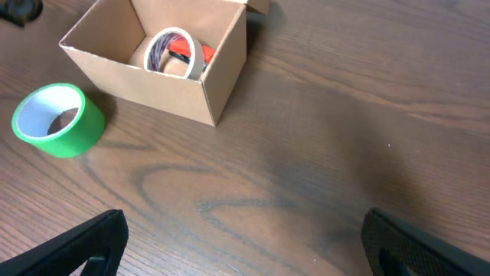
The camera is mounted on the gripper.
Input: Which way — right or left — should the gripper move to back off from the green tape roll?
Output: Right.
Input: Quick check: is the box at (104, 43) within 500 millimeters of the fingertips on the gripper, as the crow flies?
Output: Yes.
Input: For moving the green tape roll to the box at (104, 43), state the direction in the image: up or down.
Output: Up.
Input: Would going 600 millimeters forward take the gripper's fingertips beyond the green tape roll?
Output: Yes.
